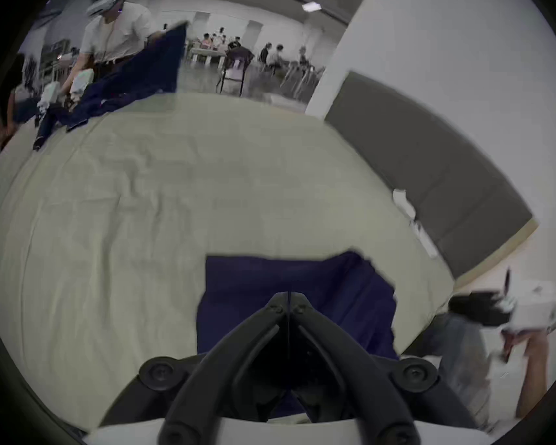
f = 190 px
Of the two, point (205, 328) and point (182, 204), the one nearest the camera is point (205, 328).
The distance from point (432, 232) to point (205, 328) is 0.725 meters.
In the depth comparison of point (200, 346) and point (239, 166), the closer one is point (200, 346).
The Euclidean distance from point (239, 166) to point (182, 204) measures 0.167 meters.
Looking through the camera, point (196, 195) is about 0.320 meters away.
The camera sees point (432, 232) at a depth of 0.512 meters.
